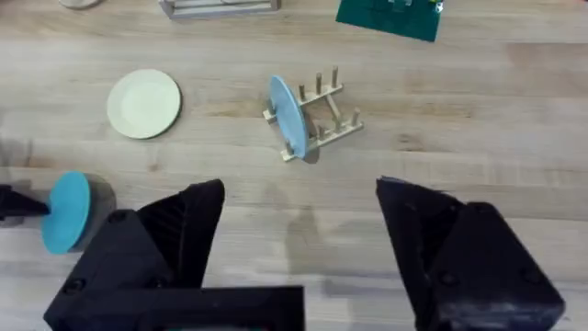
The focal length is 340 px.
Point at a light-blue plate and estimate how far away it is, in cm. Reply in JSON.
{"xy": [66, 220], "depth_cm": 47.3}
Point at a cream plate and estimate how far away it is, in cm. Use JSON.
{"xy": [143, 97], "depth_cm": 52.8}
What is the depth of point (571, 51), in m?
0.52
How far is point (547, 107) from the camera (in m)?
0.50
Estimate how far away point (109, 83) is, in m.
0.54
